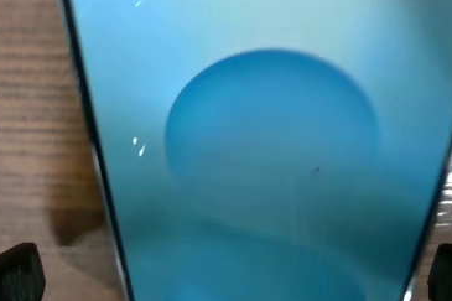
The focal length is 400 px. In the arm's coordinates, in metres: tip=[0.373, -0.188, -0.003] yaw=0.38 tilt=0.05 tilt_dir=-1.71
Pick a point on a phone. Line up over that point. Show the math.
Phone: at (285, 21)
Where the gripper would land: (236, 264)
Offset right in the picture ≈ 0.008 m
Offset up in the picture ≈ 0.058 m
Picture right, in the arm's axes = (cos(yaw), sin(yaw)) = (cos(0.38), sin(0.38)) = (0.929, 0.371)
Picture up, in the arm's axes = (-sin(yaw), cos(yaw)) = (-0.371, 0.929)
Move = offset right · picture right + offset up · picture up = 0.008 · (0.929, 0.371) + 0.058 · (-0.371, 0.929) = (-0.014, 0.057) m
Goal = tip + move = (0.373, -0.188) + (-0.014, 0.057) = (0.359, -0.131) m
Length of the move = √((-0.014)² + 0.057²) = 0.059 m
Lined up before moving (within 0.02 m)? 0.059 ≥ 0.02, so no
